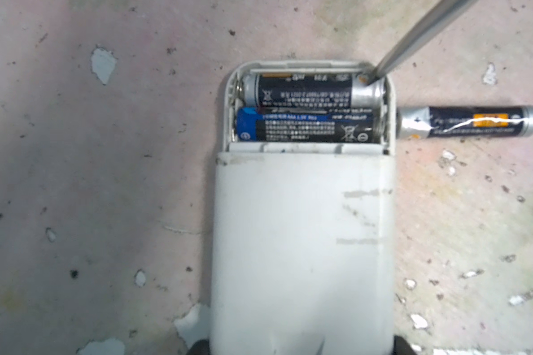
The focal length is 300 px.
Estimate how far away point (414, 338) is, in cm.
10.0
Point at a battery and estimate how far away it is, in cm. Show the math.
Location: (306, 91)
Endpoints: (241, 90), (384, 90)
Apparent size = 384 − 241 = 143 px
Physical size ≈ 4.4 cm
Distance = focal length × physical size ÷ apparent size = 300 × 4.4 ÷ 143 = 9.2 cm
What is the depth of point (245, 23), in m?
0.109
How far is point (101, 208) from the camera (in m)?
0.107
